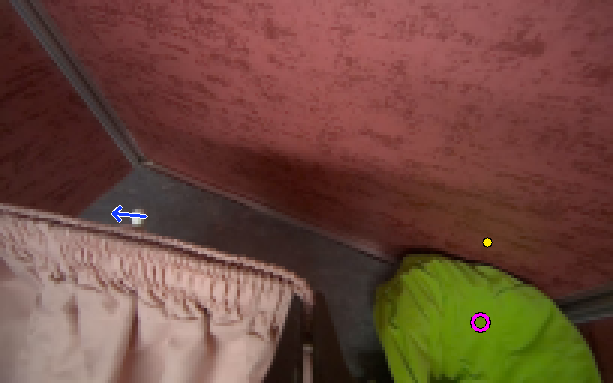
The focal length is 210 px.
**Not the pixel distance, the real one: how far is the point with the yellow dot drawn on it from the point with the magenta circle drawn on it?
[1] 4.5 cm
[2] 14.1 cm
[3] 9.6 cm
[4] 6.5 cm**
2

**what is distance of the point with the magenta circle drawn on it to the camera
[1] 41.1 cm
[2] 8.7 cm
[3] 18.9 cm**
1

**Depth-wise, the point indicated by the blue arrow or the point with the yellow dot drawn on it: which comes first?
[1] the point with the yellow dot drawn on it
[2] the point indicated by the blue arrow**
1

